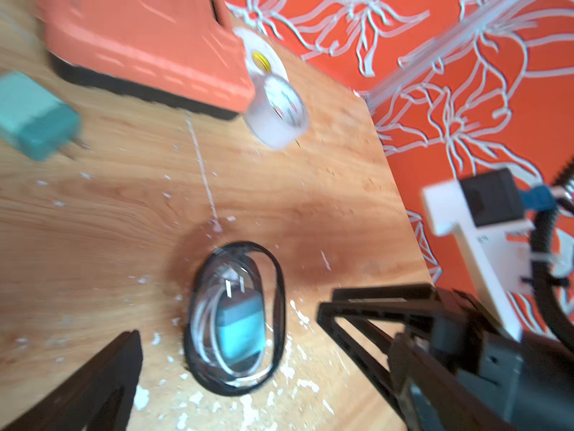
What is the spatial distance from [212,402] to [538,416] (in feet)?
0.67

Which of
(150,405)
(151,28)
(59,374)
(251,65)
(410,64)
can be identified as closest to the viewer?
(59,374)

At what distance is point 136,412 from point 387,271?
0.42 metres

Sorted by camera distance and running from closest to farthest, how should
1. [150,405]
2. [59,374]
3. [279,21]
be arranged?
[59,374] → [150,405] → [279,21]

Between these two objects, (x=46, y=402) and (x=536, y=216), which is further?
(x=536, y=216)

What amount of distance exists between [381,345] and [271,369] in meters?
0.09

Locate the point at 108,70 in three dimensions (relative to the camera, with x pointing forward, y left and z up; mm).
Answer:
(190, 152, 115)

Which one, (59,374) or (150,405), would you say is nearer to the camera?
(59,374)

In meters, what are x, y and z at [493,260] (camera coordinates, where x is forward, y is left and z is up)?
(0.158, -0.124, -0.025)

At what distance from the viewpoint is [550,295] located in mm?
148

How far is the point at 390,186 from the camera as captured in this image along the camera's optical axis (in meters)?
0.63

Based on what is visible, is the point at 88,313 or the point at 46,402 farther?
the point at 88,313

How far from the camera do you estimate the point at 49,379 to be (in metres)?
0.14

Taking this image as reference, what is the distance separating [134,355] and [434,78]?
2.791ft

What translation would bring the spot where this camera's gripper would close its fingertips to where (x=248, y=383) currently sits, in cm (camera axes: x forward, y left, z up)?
(8.7, 2.2, -7.0)

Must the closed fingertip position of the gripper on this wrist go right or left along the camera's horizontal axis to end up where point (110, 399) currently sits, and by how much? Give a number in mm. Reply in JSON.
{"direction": "left", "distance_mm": 52}

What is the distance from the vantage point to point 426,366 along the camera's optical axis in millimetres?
79

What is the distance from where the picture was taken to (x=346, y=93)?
64.5 centimetres

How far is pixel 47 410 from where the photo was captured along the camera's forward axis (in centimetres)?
5.9

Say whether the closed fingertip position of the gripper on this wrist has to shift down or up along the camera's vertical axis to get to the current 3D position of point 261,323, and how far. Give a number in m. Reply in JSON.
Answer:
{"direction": "down", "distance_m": 0.036}

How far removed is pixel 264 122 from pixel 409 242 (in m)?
0.45

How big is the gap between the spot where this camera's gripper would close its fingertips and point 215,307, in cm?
9.9

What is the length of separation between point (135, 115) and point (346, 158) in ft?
1.31

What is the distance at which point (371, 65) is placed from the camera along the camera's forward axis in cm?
66.6

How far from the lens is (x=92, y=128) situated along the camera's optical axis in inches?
7.78

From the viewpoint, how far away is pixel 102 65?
0.18m

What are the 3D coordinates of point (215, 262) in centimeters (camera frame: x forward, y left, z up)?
(19.7, 6.0, -3.6)
